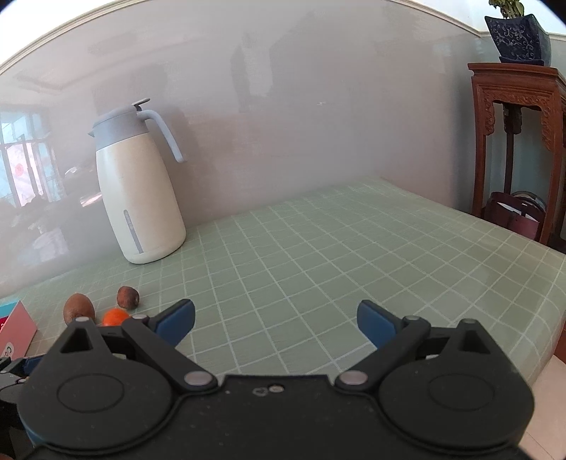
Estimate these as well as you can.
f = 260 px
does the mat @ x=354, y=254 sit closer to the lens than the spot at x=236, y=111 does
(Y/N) Y.
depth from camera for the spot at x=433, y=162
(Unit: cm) Approximately 69.9 cm.
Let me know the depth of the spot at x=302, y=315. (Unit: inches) Approximately 9.8 in.
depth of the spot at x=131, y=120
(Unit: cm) Approximately 33.2 cm.
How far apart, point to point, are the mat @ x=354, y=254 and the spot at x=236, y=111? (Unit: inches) Approximately 14.3 in.
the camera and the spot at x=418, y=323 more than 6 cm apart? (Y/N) Y.
